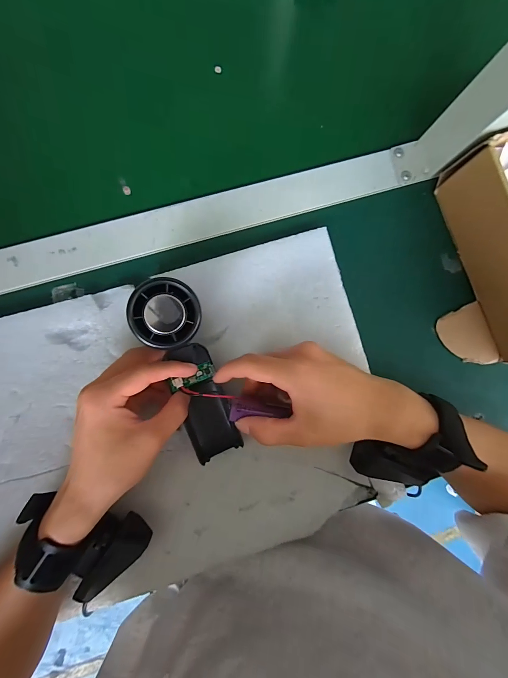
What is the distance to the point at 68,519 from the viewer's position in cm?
21.7

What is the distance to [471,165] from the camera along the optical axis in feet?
0.88

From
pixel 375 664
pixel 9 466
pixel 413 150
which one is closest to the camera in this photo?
pixel 375 664

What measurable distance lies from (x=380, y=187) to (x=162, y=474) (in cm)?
35.9

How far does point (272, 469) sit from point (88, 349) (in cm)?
20.8

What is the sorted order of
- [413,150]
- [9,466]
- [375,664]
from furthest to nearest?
[413,150]
[9,466]
[375,664]

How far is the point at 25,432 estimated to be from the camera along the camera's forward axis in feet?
0.91

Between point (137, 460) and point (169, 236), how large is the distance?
0.20m

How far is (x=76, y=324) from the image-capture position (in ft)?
0.92

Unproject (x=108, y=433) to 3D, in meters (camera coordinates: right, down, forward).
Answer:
(-0.102, 0.066, 0.213)

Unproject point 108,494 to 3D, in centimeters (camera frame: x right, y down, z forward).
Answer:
(-10.6, 11.3, 22.2)

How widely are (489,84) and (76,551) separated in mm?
475

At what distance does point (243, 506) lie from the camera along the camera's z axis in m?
0.29

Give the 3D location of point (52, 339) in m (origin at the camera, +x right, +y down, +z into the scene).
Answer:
(-0.183, 0.001, 0.277)

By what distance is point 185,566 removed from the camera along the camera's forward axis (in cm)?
28.0

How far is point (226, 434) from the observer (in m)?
0.28

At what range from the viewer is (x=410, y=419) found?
0.23 meters

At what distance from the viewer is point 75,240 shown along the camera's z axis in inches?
11.50

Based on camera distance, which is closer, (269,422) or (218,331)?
(269,422)

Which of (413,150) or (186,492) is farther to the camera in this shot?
(413,150)

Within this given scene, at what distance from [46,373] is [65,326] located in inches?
1.85

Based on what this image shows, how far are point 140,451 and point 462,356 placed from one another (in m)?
0.32

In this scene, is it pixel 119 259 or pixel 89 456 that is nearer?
pixel 89 456
